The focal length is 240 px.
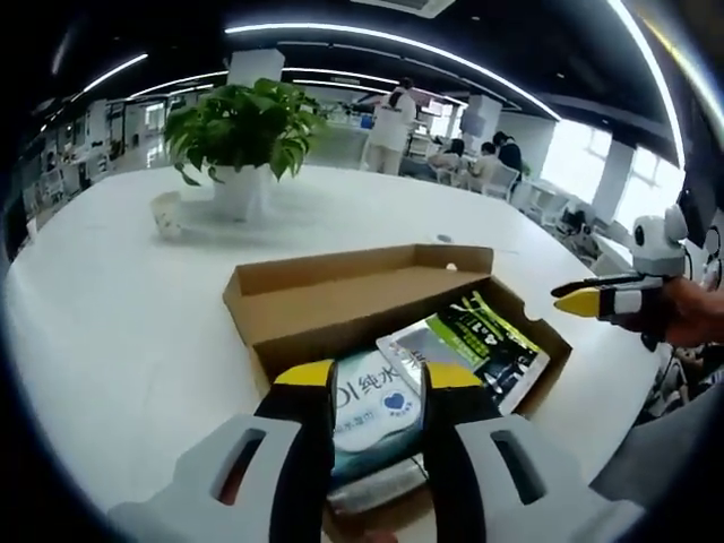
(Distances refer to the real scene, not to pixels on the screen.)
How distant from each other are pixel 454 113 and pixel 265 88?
21.533 ft

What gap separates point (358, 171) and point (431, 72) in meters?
5.66

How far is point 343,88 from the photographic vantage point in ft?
16.91

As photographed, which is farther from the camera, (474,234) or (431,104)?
(431,104)

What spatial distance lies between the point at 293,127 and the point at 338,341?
437 millimetres

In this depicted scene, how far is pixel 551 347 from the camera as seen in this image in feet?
0.71

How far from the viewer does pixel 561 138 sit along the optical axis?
394.7cm

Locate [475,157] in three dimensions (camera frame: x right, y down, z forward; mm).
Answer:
(1615, -1647, 3280)

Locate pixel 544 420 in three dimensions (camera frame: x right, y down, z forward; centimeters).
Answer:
(22.4, 20.5, 20.0)

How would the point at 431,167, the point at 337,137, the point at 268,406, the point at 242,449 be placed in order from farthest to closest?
the point at 431,167, the point at 337,137, the point at 268,406, the point at 242,449

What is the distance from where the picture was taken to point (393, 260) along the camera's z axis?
39.2 centimetres

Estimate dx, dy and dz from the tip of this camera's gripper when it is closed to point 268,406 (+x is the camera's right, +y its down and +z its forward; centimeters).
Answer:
(-3.4, 0.0, -5.7)

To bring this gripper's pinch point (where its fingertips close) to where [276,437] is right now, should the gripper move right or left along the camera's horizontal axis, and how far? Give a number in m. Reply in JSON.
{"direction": "left", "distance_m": 0.025}

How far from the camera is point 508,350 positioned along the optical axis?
0.22m

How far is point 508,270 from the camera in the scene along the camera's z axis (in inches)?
20.05

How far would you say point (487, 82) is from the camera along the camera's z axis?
4090mm

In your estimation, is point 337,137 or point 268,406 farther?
point 337,137

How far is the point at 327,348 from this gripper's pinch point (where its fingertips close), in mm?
81

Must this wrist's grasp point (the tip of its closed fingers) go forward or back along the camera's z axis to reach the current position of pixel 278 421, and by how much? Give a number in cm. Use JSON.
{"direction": "back", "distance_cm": 6.6}

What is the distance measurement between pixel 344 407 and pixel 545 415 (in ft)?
0.89

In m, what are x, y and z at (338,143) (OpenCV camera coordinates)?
(-0.256, -0.902, 1.646)

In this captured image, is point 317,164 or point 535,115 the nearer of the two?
point 317,164

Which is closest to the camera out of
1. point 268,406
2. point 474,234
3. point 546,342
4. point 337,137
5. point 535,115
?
point 268,406

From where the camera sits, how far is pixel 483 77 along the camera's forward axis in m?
3.92

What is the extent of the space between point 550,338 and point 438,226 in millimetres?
456

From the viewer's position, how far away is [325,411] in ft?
0.23

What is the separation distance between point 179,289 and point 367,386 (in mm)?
308
